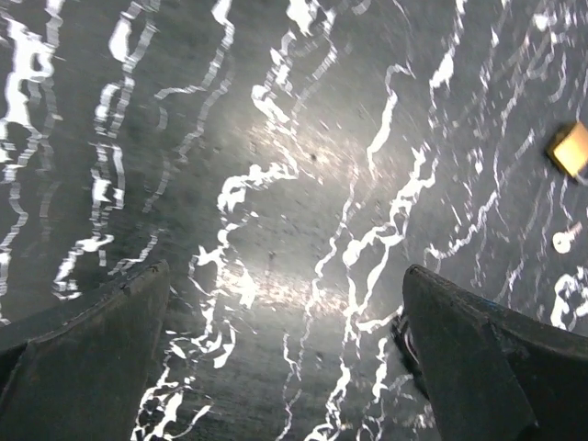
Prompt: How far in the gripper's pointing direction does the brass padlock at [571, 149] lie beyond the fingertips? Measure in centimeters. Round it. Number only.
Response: 18

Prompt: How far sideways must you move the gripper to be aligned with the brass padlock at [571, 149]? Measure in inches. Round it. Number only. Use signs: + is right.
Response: +10

